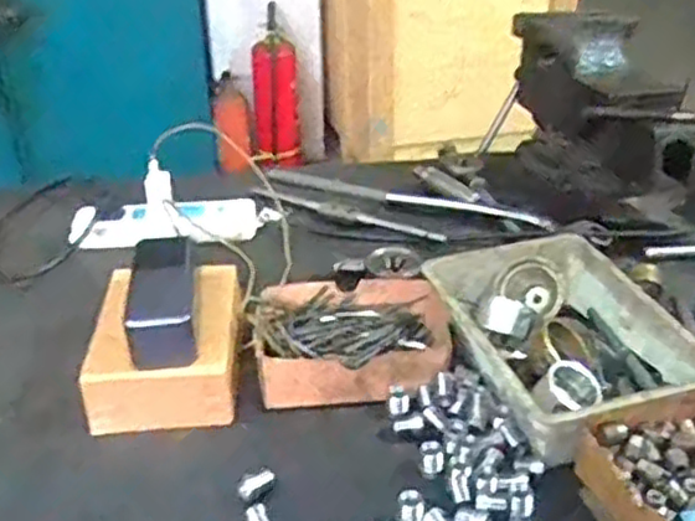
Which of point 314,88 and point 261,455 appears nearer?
point 261,455

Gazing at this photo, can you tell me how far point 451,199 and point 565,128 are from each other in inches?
7.50

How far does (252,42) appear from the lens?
242.9 cm

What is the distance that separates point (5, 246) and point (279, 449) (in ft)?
1.586

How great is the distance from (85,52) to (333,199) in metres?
1.661

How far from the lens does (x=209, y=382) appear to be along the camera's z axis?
702mm

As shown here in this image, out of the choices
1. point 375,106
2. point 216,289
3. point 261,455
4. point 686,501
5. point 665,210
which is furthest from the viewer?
point 375,106

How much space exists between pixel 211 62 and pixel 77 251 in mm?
1626

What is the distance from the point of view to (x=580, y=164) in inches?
44.37

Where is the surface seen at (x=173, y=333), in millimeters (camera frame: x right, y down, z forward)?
(-140, 58, 675)

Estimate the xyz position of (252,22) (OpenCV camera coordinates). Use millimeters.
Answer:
(-272, -683, 2405)

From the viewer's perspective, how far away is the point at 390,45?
239.1 cm

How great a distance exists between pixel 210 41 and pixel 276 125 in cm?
32.2

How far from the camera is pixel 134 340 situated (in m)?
0.674

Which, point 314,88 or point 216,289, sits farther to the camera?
point 314,88

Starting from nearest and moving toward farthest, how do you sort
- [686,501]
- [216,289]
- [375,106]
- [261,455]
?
[686,501] → [261,455] → [216,289] → [375,106]

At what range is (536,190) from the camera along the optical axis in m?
1.215

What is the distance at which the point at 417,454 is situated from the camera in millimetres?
664

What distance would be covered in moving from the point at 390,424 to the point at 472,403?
0.071 m

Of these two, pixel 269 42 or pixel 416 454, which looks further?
pixel 269 42

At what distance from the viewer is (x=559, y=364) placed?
2.203ft

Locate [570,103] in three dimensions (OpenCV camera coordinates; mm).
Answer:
(290, -205, 1071)

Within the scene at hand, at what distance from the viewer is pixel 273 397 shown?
2.355ft
